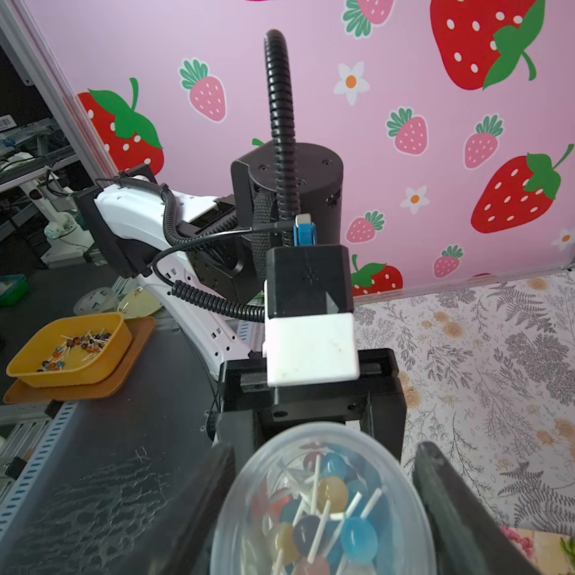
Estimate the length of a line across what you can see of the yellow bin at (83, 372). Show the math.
Physical size ~ 25.9 cm
Opposite edges: (14, 357), (129, 345)
Size in the image = sqrt((129 - 14)**2 + (357 - 345)**2) = 116 px
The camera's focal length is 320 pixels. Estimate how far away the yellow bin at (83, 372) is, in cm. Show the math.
Distance = focal length * physical size / size in the image = 320 * 25.9 / 116 = 71.4 cm
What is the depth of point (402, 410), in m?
0.170
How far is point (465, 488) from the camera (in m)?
0.075
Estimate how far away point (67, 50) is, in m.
0.531
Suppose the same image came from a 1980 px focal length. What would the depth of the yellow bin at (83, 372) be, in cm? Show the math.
Distance = focal length * physical size / size in the image = 1980 * 25.9 / 116 = 442.1 cm
